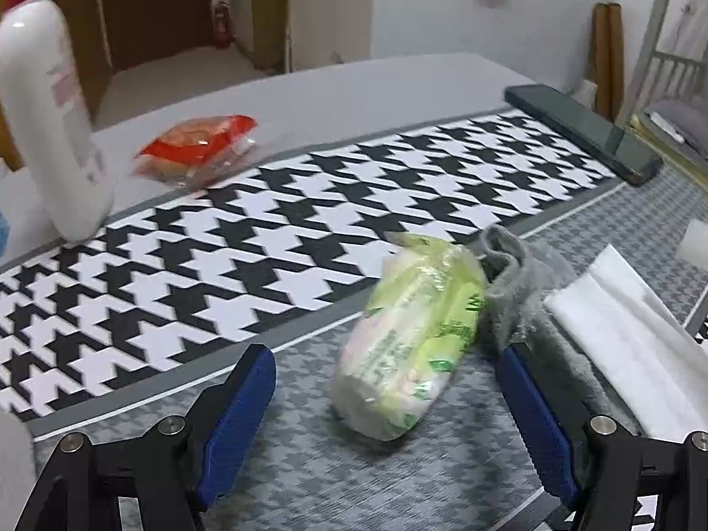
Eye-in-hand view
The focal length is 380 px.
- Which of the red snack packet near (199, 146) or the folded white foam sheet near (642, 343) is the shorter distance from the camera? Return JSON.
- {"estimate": "folded white foam sheet"}
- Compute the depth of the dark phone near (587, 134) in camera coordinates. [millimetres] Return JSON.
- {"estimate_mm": 292}
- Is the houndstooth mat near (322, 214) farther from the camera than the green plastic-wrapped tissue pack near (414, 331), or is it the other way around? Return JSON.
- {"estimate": "houndstooth mat"}
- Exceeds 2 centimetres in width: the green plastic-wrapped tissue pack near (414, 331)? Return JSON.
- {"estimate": true}
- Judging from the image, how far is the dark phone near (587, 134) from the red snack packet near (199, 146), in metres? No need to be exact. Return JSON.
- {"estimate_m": 0.31}
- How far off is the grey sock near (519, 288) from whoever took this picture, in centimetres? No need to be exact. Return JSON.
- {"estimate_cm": 14}
